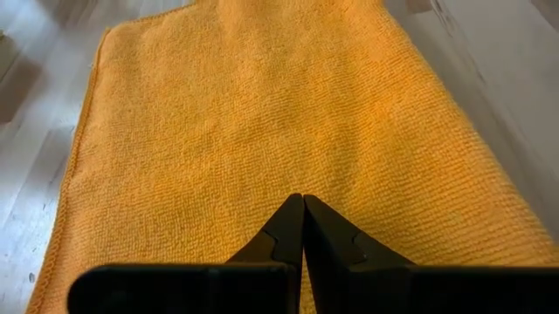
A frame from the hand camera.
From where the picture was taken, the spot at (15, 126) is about 8.5 inches away.
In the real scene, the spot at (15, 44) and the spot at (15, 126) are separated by 5.6 inches, point to point.
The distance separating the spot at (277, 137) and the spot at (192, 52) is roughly 4.0 inches.
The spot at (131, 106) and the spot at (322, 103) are 4.9 inches apart.
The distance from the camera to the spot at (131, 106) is 7.3 inches.
